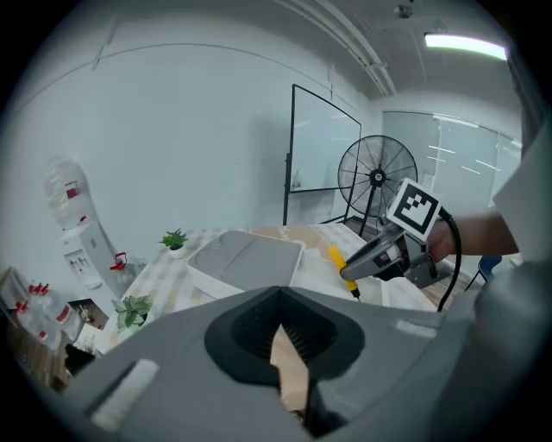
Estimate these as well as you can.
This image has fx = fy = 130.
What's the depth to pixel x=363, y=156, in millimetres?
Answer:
1014
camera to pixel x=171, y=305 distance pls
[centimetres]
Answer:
23.9
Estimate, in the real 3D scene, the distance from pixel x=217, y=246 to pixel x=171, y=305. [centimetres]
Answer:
20.2
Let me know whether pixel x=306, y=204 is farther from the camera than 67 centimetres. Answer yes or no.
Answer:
Yes.
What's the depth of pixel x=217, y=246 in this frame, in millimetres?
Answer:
351
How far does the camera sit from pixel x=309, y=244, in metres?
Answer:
0.508
